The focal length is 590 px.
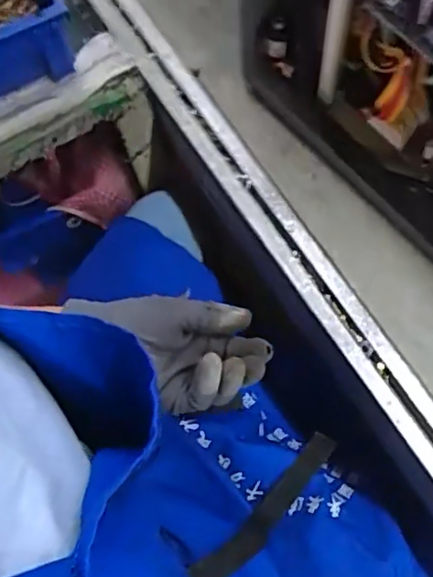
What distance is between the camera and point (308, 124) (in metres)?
0.573

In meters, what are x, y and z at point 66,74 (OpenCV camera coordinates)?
(-0.137, -0.193, 0.590)

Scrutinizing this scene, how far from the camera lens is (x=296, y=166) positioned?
569mm

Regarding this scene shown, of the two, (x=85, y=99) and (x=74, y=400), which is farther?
(x=85, y=99)

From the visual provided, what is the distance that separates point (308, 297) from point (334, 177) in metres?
0.120

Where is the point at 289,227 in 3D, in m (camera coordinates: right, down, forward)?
(0.068, -0.054, 0.550)

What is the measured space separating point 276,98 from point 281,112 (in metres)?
0.015

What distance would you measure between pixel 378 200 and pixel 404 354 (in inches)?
5.60

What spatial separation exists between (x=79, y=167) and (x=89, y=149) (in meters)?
0.029

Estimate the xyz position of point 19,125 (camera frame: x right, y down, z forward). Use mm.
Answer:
(-181, -147, 590)

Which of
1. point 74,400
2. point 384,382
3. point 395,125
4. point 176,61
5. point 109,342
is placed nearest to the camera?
point 109,342

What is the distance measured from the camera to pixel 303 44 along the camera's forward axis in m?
0.567

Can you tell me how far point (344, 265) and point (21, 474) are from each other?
1.173 feet

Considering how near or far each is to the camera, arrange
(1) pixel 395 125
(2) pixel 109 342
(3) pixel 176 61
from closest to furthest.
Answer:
(2) pixel 109 342
(1) pixel 395 125
(3) pixel 176 61

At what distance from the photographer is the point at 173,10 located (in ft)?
2.124

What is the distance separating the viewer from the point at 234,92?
0.601 metres

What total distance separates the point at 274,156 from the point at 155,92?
140 mm

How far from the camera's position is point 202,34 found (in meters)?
0.624

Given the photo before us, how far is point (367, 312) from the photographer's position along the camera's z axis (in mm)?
508

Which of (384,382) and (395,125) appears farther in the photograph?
(395,125)

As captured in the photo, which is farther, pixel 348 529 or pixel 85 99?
pixel 85 99

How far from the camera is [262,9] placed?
54.9cm

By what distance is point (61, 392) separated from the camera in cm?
35.4
